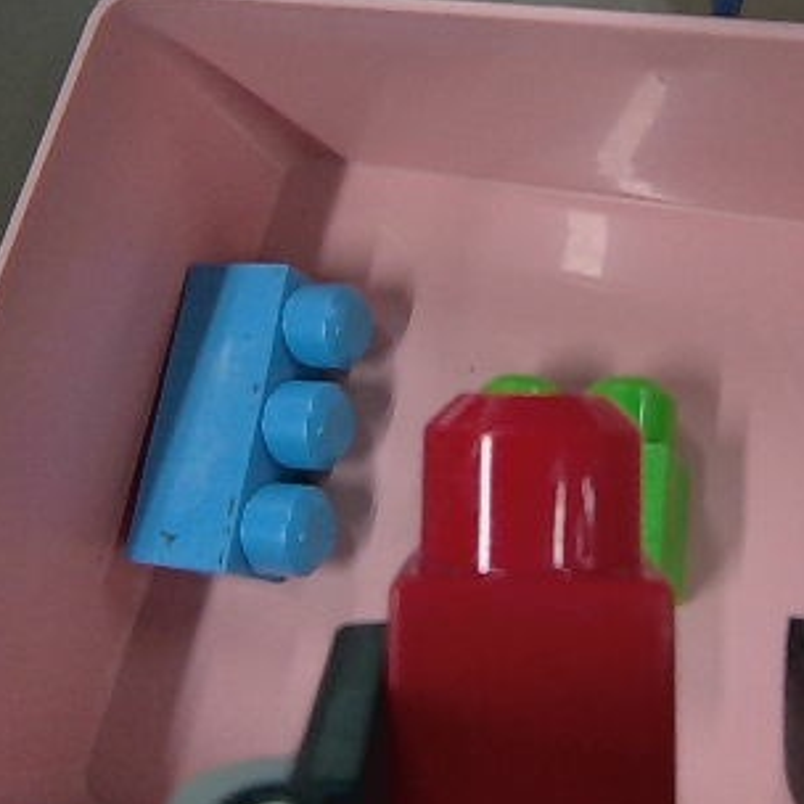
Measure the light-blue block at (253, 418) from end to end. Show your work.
Actual size ~ 9.4 cm
Endpoints: (226, 572), (282, 265)
Size in pixels = sqrt((282 - 226)**2 + (572 - 265)**2) = 312 px
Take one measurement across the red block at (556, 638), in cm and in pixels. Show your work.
Actual size ~ 3.1 cm
Endpoints: (390, 638), (673, 638)
Size in pixels = 673 - 390 = 283 px
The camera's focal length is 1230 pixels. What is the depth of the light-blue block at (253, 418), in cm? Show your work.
Distance = focal length * actual size / size in pixels = 1230 * 9.4 / 312 = 37.1 cm
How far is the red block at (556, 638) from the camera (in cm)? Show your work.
Distance = focal length * actual size / size in pixels = 1230 * 3.1 / 283 = 13.5 cm
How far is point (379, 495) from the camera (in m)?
0.385
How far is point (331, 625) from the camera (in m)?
0.376
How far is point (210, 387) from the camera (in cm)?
38.2
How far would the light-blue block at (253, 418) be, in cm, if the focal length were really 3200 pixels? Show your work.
Distance = focal length * actual size / size in pixels = 3200 * 9.4 / 312 = 96.4 cm
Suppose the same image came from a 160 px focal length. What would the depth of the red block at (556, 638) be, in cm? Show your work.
Distance = focal length * actual size / size in pixels = 160 * 3.1 / 283 = 1.8 cm
